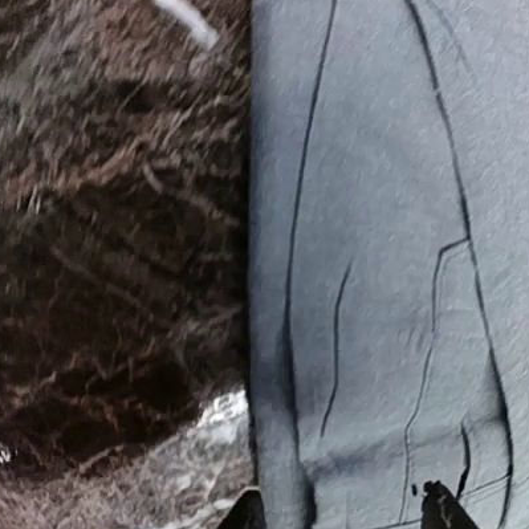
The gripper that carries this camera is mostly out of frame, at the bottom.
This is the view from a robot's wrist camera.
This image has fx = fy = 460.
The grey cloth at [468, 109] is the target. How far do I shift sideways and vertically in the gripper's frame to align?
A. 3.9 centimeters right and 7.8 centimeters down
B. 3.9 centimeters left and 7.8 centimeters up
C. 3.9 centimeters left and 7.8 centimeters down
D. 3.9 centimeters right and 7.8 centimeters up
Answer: D. 3.9 centimeters right and 7.8 centimeters up
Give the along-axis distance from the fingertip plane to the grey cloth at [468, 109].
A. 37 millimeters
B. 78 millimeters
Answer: B. 78 millimeters
